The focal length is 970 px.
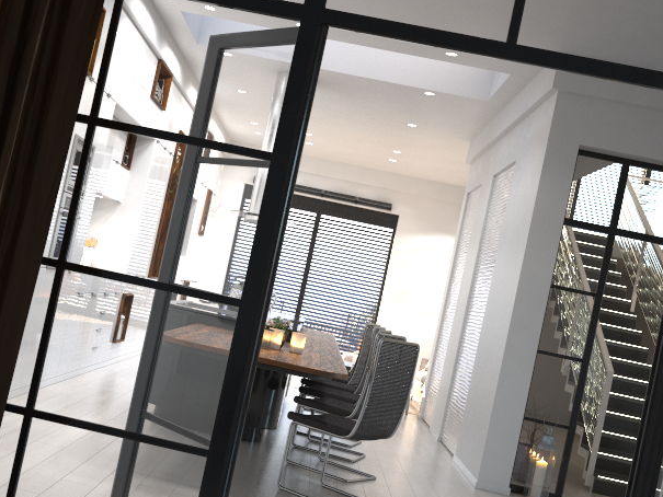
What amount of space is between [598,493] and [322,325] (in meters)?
7.87

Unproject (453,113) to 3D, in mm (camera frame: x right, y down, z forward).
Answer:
(1277, -1432, 10442)

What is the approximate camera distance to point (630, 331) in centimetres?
1101

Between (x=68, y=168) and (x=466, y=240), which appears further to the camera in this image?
(x=466, y=240)

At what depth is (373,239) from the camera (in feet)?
53.4

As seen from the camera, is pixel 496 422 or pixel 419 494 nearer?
pixel 419 494

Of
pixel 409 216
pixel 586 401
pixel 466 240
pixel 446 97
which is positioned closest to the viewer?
pixel 586 401

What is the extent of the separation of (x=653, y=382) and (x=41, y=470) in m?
2.08

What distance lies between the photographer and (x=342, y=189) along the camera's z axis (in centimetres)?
1592

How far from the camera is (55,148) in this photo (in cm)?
294

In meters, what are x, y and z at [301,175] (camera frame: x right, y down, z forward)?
(-0.49, -1.19, 15.92)

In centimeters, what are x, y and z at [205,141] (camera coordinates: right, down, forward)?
(-43, -37, 332)

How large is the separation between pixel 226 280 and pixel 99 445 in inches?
28.1

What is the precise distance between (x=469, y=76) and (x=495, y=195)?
3.89 ft

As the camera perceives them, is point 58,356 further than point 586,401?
No

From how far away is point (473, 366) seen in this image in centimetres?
865

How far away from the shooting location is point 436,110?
10434mm

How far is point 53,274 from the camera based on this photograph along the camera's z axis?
330 cm

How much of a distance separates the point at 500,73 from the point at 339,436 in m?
4.65

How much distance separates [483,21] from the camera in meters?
3.36

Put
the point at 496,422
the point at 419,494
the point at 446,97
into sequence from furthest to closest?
the point at 446,97 → the point at 496,422 → the point at 419,494

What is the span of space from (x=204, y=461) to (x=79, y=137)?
1.20 metres

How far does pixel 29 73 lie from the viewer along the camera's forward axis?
296cm
